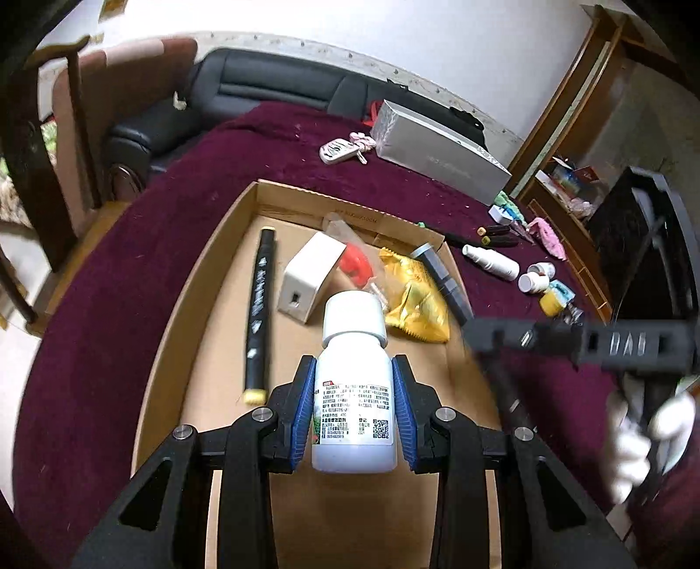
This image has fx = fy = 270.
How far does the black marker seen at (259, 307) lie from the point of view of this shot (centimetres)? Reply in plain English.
The camera sees the black marker seen at (259, 307) at a depth of 16.4 centimetres.
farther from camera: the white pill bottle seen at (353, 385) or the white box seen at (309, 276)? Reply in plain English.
Between the white pill bottle seen at (353, 385) and the white box seen at (309, 276), the one lying at greater depth is the white box.
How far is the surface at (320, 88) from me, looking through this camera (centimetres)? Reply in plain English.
The surface at (320, 88) has a depth from the camera of 107.6 centimetres.
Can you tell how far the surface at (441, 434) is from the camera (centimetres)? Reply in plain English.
The distance from the camera to the surface at (441, 434) is 7.0 centimetres.
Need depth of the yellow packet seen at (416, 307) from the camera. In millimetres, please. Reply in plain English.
The yellow packet seen at (416, 307) sits 203 millimetres from the camera.
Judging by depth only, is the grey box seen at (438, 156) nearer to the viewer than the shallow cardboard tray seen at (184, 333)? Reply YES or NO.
NO
